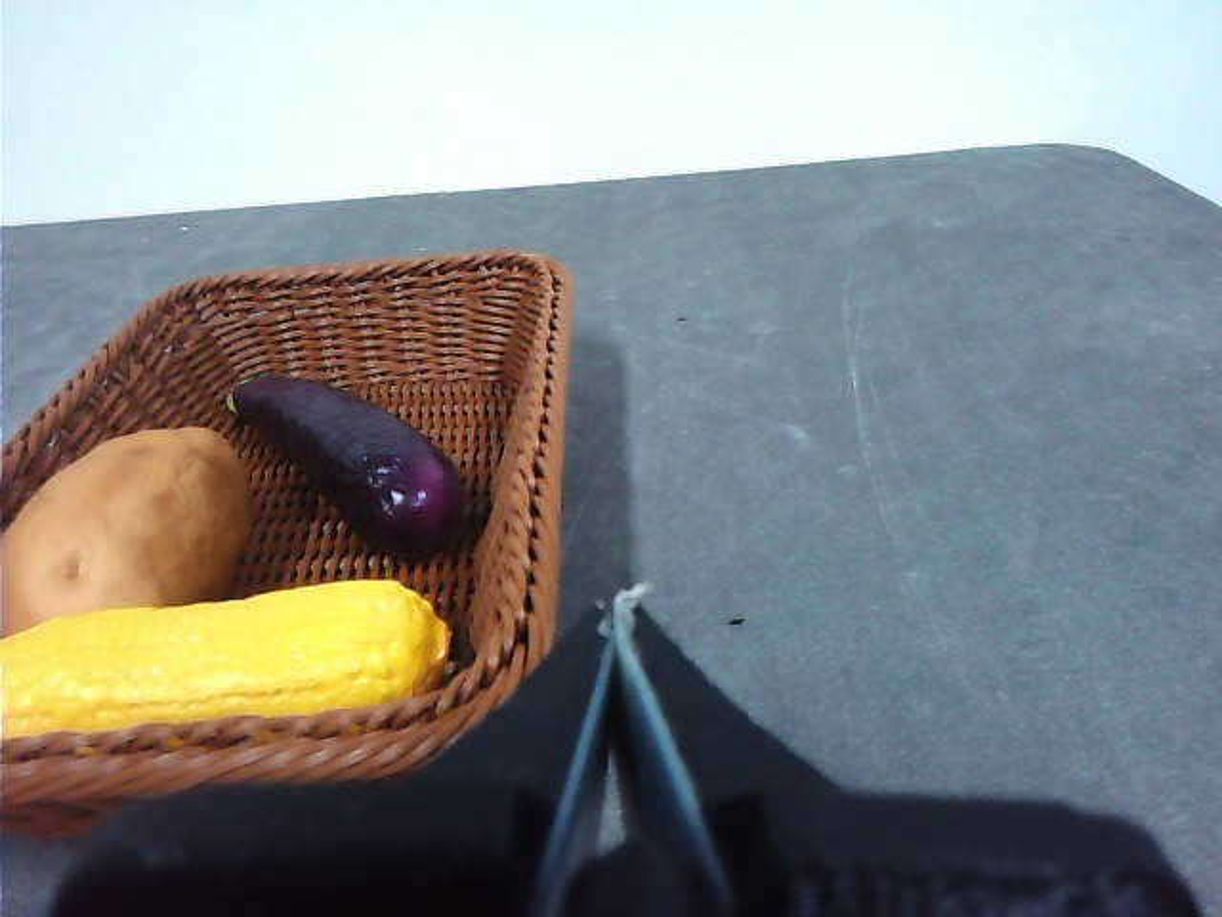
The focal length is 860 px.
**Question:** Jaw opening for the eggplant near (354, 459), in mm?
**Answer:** For the eggplant near (354, 459), the width is 38 mm.

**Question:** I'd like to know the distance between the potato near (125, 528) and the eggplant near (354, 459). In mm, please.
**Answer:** The eggplant near (354, 459) lies at a distance from the potato near (125, 528) of about 74 mm.

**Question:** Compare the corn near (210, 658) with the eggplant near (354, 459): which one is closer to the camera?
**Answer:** Comparing how far the corn near (210, 658) and the eggplant near (354, 459) are from the camera, the nearer is the corn.

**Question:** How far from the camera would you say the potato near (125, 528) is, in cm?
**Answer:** The potato near (125, 528) is at a depth of 25.0 cm.

